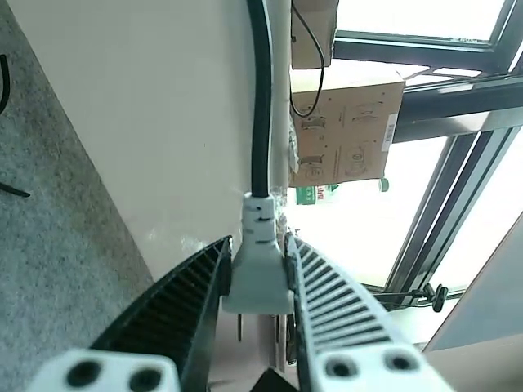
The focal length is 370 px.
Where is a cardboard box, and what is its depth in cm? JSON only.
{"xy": [346, 138], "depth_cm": 49.9}
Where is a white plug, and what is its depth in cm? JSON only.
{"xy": [260, 291], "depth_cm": 12.4}
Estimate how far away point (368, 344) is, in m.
0.081
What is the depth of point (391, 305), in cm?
100.0
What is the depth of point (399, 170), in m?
0.699
